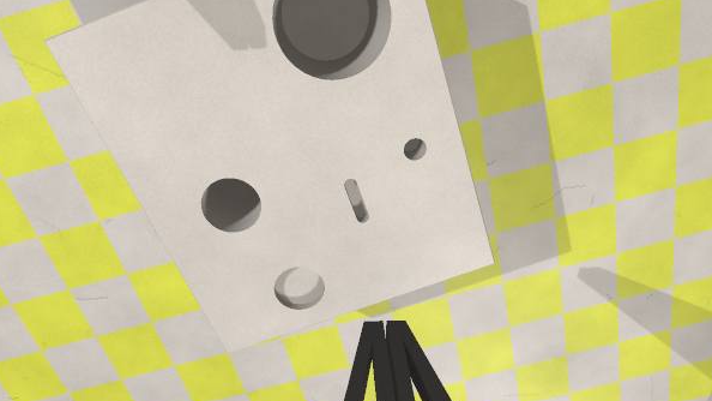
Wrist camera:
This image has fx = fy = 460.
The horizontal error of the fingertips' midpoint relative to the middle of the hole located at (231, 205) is 4.1 centimeters.
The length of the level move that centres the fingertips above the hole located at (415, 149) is 3.0 centimeters.
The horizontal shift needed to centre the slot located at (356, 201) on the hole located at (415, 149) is 2.4 centimeters.
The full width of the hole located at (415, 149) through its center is 0.7 centimeters.
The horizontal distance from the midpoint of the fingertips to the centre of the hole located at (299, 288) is 3.1 centimeters.
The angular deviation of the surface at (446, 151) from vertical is 90°.
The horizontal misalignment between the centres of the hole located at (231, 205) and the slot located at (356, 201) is 3.9 centimeters.
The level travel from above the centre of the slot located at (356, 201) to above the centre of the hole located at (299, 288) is 3.7 centimeters.
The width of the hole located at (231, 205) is 1.8 centimeters.
